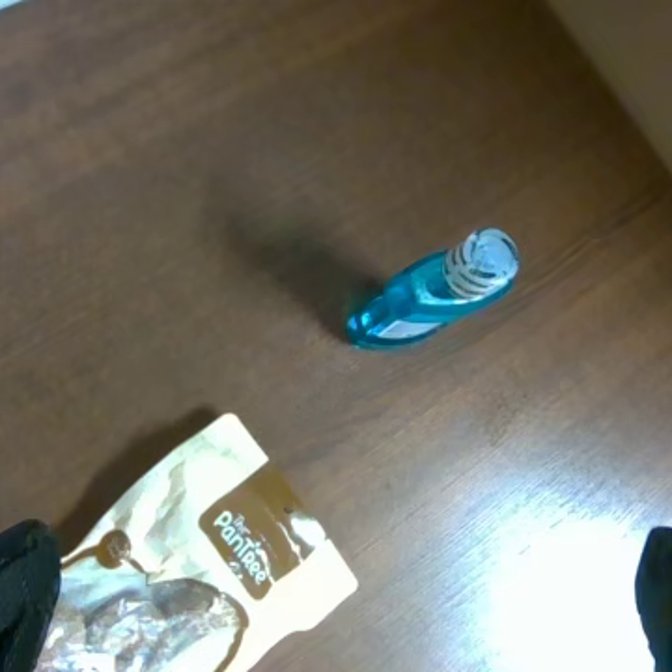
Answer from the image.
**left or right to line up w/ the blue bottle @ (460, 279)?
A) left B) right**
B

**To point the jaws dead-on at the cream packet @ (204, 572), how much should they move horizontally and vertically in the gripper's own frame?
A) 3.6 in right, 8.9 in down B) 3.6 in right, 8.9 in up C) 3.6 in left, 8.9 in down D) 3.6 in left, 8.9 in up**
C

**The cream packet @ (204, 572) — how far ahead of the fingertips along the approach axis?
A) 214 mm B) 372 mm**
A

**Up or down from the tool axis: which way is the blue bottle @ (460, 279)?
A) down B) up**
A

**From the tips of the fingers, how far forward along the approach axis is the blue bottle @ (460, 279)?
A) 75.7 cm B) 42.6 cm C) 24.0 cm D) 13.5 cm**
C

